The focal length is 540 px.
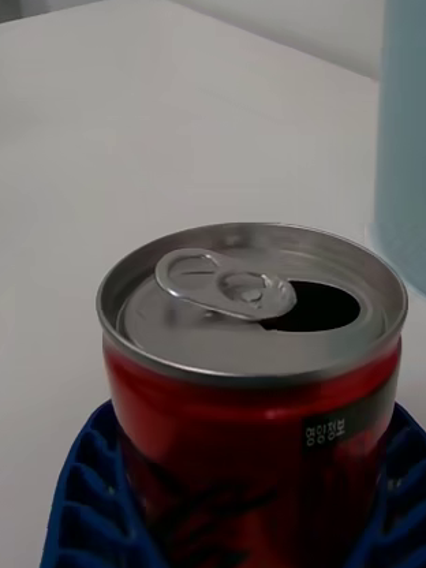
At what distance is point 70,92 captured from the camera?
44.9cm

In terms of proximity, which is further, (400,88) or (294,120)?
(294,120)

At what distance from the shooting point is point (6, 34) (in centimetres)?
60.3

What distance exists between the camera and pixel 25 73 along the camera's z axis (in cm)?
49.9

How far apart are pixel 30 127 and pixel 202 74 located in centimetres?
15.0

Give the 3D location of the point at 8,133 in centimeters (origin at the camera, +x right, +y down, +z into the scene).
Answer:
(-15.3, -11.3, 40.1)

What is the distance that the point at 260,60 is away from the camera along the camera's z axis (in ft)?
1.519

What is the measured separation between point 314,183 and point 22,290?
0.166m

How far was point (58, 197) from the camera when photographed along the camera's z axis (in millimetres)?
325

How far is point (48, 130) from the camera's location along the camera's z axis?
0.396 m

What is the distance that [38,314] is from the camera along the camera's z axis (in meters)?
0.251

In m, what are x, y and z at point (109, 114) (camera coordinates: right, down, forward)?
(-0.079, -0.131, 0.407)

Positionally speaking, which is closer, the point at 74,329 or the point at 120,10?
the point at 74,329

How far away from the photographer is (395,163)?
216mm

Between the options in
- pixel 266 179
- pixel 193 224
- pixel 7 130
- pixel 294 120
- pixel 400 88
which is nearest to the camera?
pixel 400 88

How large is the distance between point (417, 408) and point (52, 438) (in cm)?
13.0

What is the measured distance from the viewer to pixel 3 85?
1.571ft

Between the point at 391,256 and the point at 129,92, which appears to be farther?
the point at 129,92

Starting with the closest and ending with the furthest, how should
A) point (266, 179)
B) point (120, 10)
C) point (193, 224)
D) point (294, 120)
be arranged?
point (193, 224)
point (266, 179)
point (294, 120)
point (120, 10)

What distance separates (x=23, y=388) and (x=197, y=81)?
31.1cm

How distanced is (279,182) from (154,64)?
23.9 cm

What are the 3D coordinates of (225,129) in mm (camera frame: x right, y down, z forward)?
(9, -109, 369)

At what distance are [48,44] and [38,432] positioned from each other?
485 millimetres
